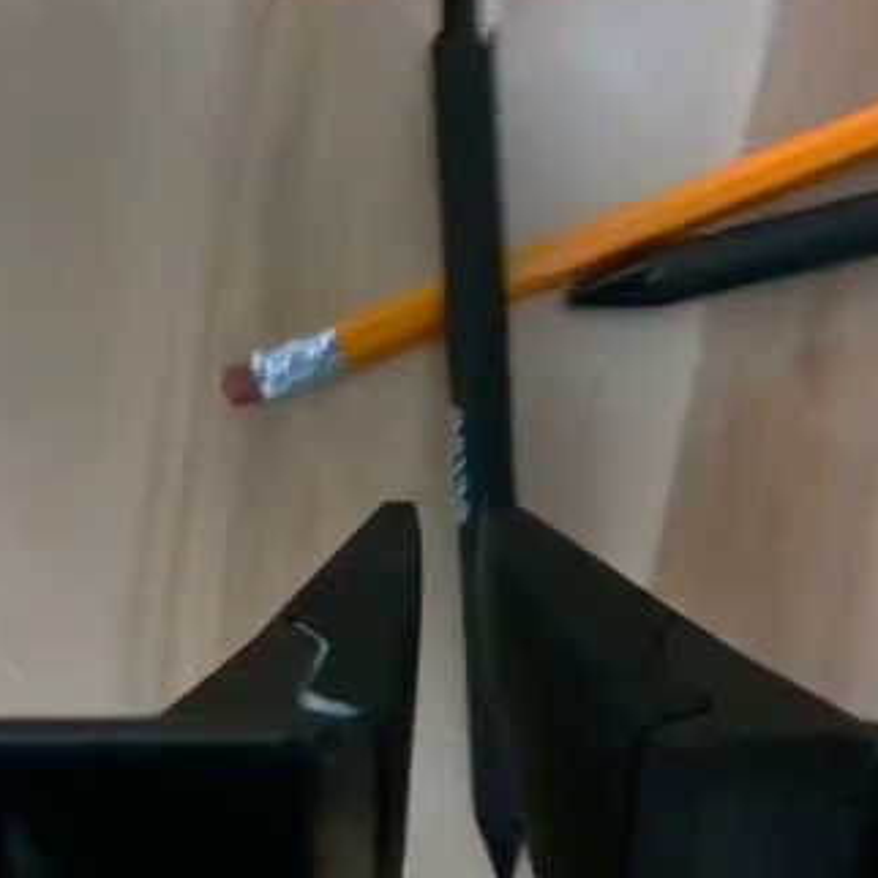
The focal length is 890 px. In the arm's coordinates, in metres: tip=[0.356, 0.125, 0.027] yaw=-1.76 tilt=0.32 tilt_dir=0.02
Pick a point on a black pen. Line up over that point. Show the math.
Black pen: at (459, 254)
Spot straight below the gripper: (462, 502)
Offset right in the picture ~ -0.001 m
Offset up in the picture ~ 0.041 m
Picture right, in the arm's axes = (cos(yaw), sin(yaw)) = (cos(-1.76), sin(-1.76)) = (-0.188, -0.982)
Picture up, in the arm's axes = (-sin(yaw), cos(yaw)) = (0.982, -0.188)
Move = offset right * picture right + offset up * picture up = -0.001 * (-0.188, -0.982) + 0.041 * (0.982, -0.188) = (0.040, -0.007) m
Target = tip + move = (0.356, 0.125) + (0.040, -0.007) = (0.396, 0.118) m
Length of the move = sqrt(0.040**2 + (-0.007)**2) = 0.041 m
Already lined up (within 0.02 m)? 0.041 >= 0.02, so no
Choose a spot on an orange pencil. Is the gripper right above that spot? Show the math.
Orange pencil: at (789, 156)
Spot straight below the gripper: (462, 502)
Offset right in the picture ~ 0.051 m
Offset up in the picture ~ 0.057 m
Picture right, in the arm's axes = (cos(yaw), sin(yaw)) = (cos(-1.76), sin(-1.76)) = (-0.188, -0.982)
Picture up, in the arm's axes = (-sin(yaw), cos(yaw)) = (0.982, -0.188)
Move = offset right * picture right + offset up * picture up = 0.051 * (-0.188, -0.982) + 0.057 * (0.982, -0.188) = (0.046, -0.061) m
Target = tip + move = (0.356, 0.125) + (0.046, -0.061) = (0.402, 0.064) m
Length of the move = sqrt(0.046**2 + (-0.061)**2) = 0.076 m
Lined up (within 0.02 m)? 0.076 >= 0.02, so no
